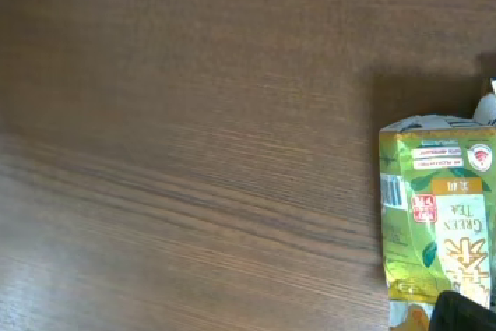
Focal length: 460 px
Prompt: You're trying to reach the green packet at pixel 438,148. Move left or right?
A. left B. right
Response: B.

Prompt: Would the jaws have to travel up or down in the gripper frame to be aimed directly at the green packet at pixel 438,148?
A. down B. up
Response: A.

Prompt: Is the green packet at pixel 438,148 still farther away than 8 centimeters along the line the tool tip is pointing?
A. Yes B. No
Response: A.

